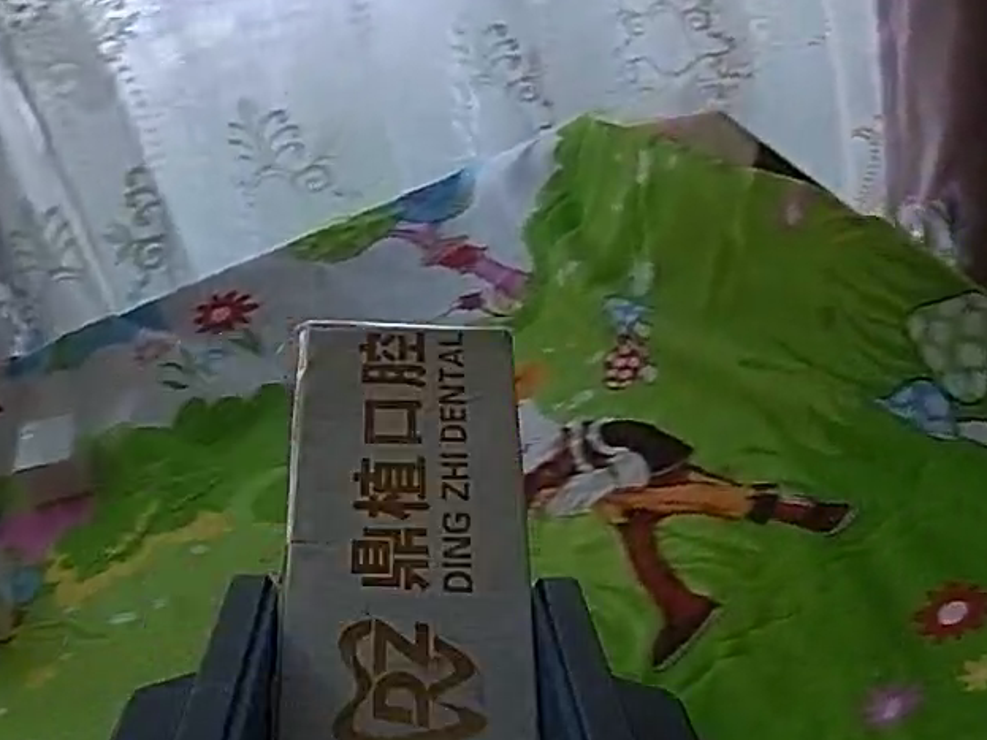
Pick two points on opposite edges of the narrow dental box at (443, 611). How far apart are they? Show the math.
Real size ≈ 3.0 cm
Edges: (279, 611), (533, 611)
Size in pixels = 533 - 279 = 254 px
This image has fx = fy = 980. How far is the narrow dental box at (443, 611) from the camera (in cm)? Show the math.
Distance = focal length × real size / size in pixels = 980 × 3.0 / 254 = 11.6 cm
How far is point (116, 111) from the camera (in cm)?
67.5
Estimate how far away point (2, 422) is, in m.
0.624
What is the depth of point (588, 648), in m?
0.102
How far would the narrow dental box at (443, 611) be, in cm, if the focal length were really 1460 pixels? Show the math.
Distance = focal length × real size / size in pixels = 1460 × 3.0 / 254 = 17.2 cm
